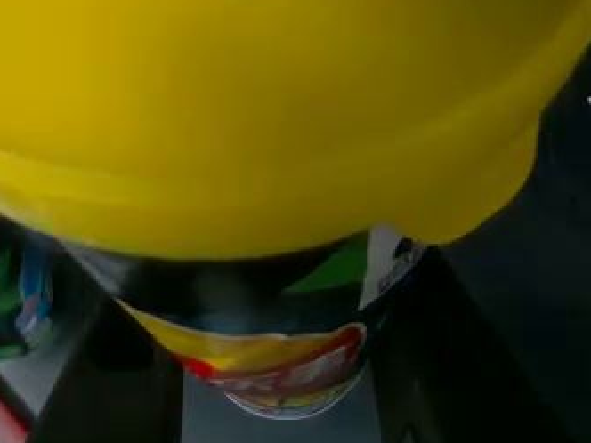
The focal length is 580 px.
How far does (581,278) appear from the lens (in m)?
0.35

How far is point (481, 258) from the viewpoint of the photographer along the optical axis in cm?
35.4

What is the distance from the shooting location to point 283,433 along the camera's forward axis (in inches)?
11.68

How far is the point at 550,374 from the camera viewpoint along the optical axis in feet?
1.07

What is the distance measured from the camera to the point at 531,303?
0.34 metres

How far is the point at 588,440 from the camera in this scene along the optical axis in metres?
0.31

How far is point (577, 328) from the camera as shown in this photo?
0.34 metres
